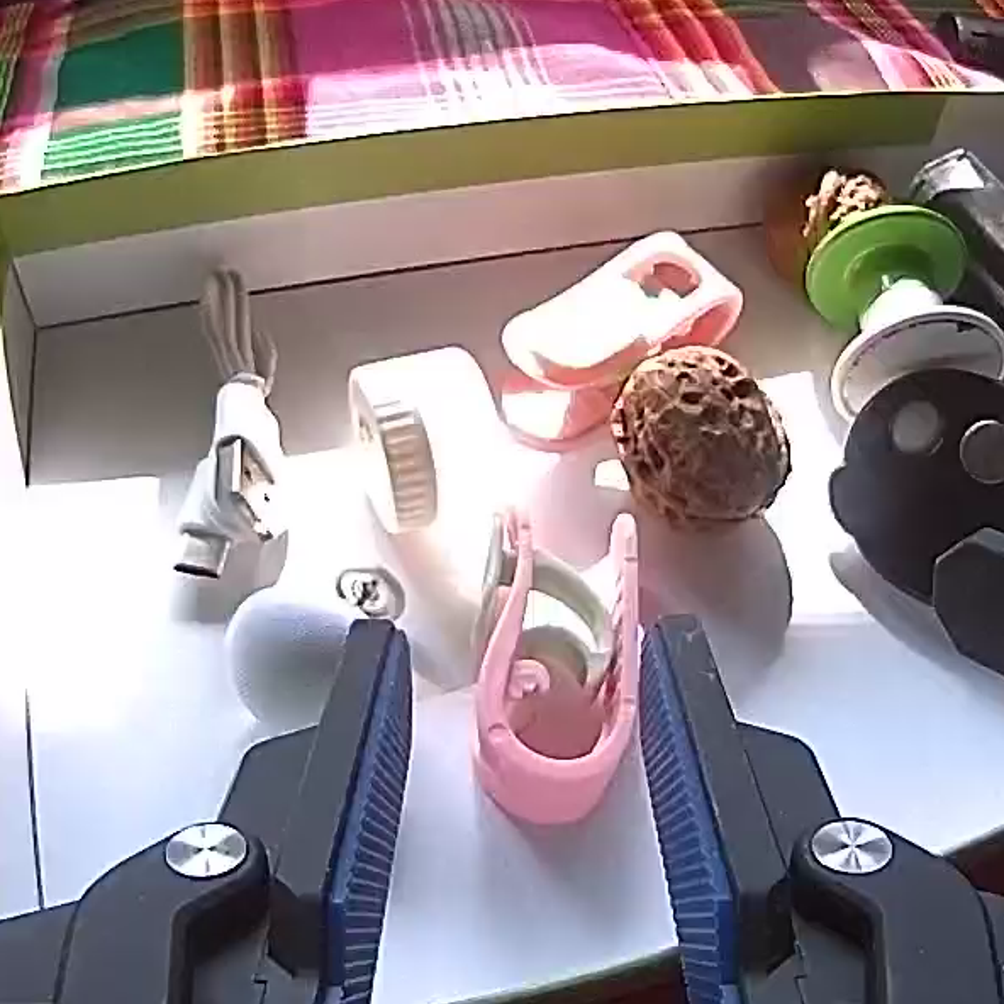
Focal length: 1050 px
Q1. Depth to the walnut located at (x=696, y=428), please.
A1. 15.9cm

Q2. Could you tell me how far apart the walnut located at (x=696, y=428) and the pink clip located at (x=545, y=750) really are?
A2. 5.4cm

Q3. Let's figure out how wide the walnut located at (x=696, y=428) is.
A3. 2.6cm

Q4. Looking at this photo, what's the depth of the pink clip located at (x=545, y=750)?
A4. 13.9cm

